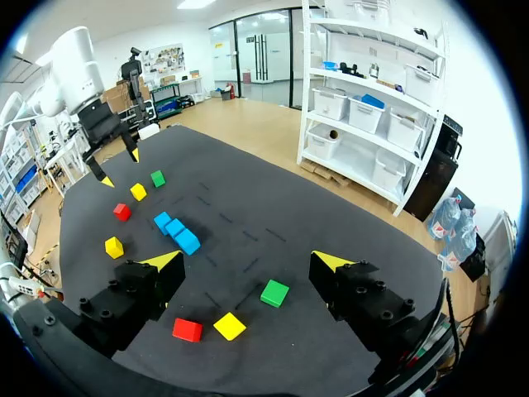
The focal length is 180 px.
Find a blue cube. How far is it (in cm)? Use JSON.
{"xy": [188, 241], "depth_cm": 27.6}
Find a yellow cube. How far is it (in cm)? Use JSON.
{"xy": [228, 326], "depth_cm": 17.6}
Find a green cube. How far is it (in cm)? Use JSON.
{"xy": [274, 294], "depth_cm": 20.8}
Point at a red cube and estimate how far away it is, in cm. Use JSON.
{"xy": [186, 330], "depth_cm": 16.5}
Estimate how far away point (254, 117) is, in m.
2.761
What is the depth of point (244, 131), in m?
2.331
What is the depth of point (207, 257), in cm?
28.5
